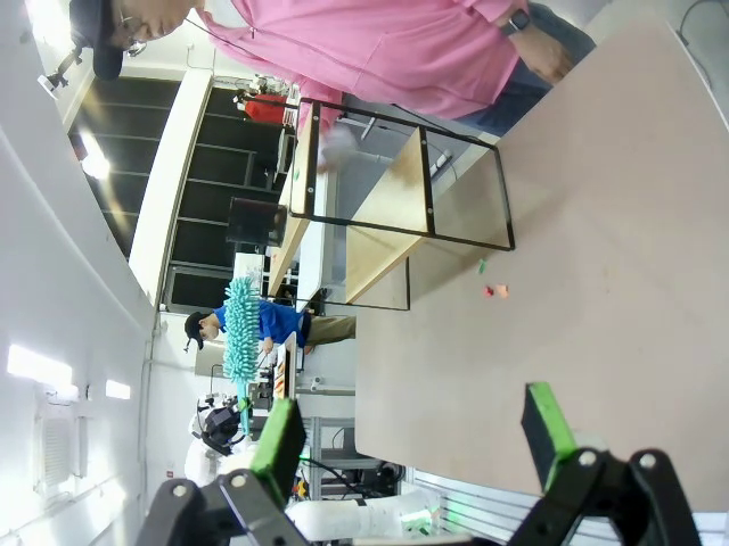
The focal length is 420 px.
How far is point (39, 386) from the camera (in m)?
2.04
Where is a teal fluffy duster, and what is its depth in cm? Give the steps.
Position in the image: (242, 304)
Edges: (226, 330), (257, 330)
Span in pixels = 257 - 226 = 31 px
Actual span ≈ 7.9 cm
Distance = focal length × actual span / span in pixels = 420 × 7.9 / 31 = 107.0 cm
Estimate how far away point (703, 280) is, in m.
0.32
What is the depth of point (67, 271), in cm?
243.8
